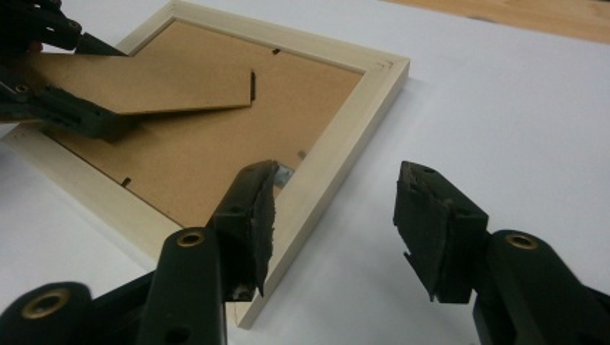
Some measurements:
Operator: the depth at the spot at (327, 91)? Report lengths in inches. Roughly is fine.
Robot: Approximately 9 inches.
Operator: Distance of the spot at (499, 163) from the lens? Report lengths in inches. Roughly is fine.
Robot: I'd say 8 inches.
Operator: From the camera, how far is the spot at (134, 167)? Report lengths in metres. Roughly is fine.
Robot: Roughly 0.21 metres.
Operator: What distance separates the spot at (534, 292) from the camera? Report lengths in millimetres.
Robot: It's about 53 millimetres away.
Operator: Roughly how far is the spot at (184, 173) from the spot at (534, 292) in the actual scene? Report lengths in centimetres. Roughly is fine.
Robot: Around 19 centimetres.
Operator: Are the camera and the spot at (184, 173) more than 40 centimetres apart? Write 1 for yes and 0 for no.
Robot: 0
